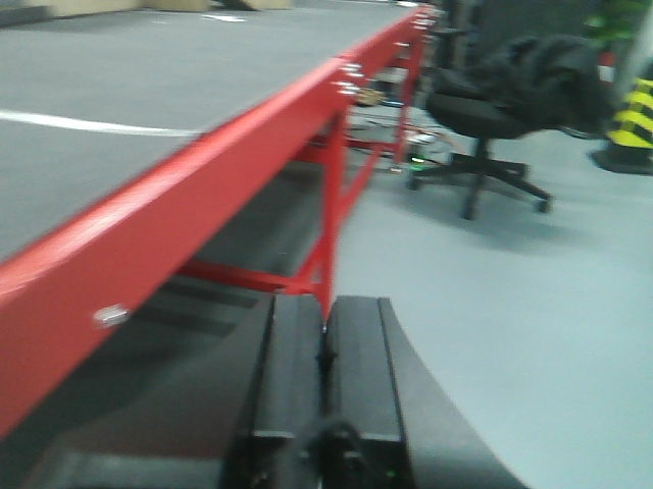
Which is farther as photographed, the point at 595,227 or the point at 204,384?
the point at 595,227

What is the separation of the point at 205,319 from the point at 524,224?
4.745ft

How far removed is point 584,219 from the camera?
231.9cm

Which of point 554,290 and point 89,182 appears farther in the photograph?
point 554,290

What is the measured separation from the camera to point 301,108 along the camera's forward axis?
814 millimetres

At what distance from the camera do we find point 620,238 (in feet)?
7.140

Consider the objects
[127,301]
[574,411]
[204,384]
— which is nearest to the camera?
[204,384]

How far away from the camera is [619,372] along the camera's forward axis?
146.7cm

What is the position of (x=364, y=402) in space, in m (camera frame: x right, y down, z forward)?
(0.008, 0.030, 0.083)

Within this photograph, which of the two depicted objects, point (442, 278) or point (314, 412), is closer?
point (314, 412)

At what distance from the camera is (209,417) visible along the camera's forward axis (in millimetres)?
73

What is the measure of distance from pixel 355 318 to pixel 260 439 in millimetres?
35

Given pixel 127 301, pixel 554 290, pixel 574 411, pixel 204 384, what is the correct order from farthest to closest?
pixel 554 290 → pixel 574 411 → pixel 127 301 → pixel 204 384

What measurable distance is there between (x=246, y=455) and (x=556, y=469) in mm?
1335

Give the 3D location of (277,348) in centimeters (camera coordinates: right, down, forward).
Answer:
(-0.7, 2.5, 10.0)

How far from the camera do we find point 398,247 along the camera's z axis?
203.4 cm

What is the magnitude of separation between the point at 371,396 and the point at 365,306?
29mm

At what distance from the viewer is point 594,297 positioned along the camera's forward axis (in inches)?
69.73

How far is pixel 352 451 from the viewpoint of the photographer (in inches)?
2.94

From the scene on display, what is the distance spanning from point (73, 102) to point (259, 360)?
73.6 centimetres

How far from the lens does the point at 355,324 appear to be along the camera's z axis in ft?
0.343

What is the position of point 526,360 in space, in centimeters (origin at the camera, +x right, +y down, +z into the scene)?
(62.2, 40.6, 148.7)

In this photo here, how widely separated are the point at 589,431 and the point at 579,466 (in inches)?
5.24
